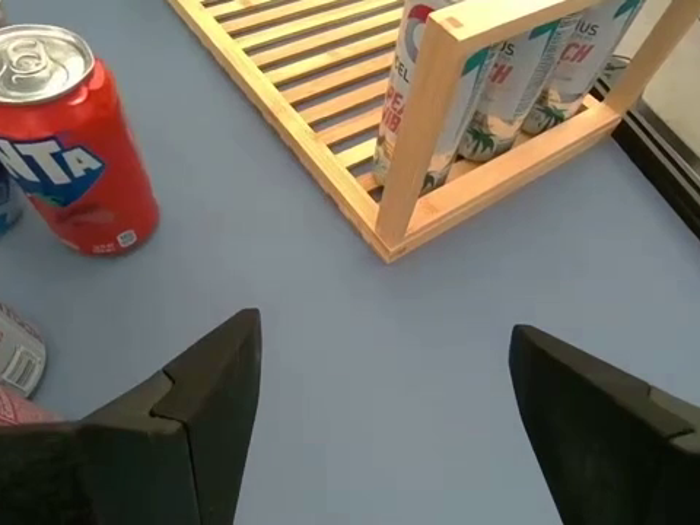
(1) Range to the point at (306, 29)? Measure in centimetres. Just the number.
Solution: 45.4
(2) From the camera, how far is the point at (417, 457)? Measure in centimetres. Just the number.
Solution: 26.0
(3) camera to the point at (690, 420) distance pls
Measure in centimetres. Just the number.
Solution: 7.0
